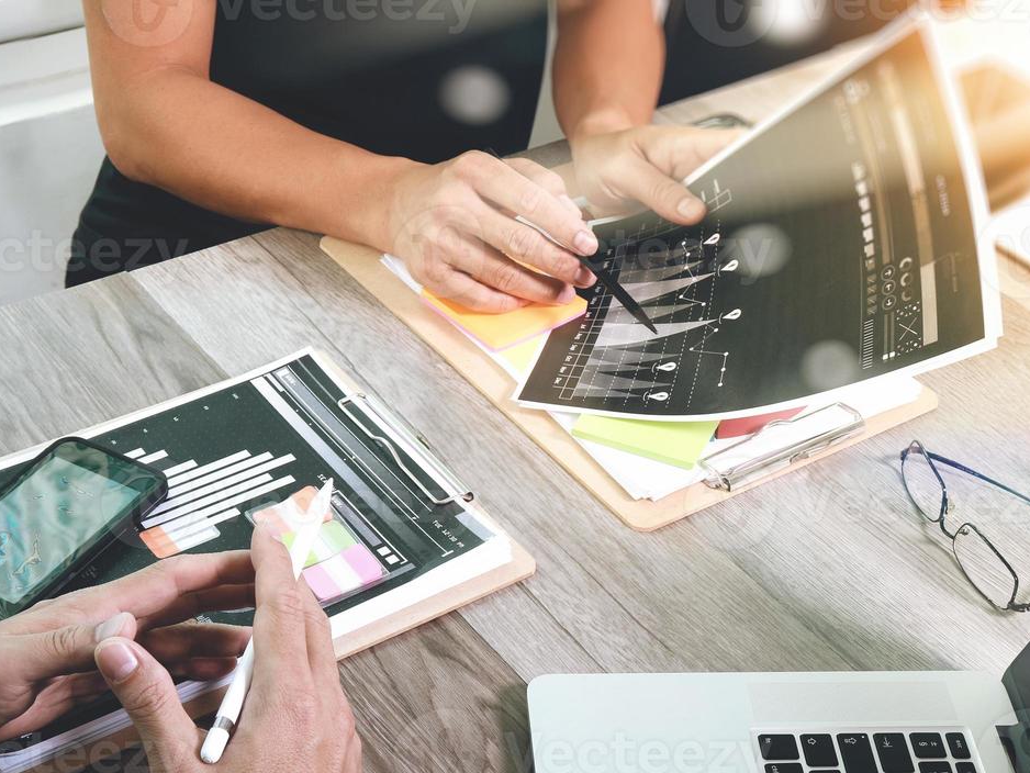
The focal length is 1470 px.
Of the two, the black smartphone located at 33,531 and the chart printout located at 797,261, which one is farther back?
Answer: The chart printout
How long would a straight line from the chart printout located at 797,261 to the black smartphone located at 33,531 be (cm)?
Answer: Approximately 43.1 centimetres
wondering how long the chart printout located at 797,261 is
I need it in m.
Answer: Approximately 0.275 metres
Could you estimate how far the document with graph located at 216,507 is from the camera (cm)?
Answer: Approximately 71.3 centimetres
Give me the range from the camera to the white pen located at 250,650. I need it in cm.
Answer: Approximately 62.3 centimetres
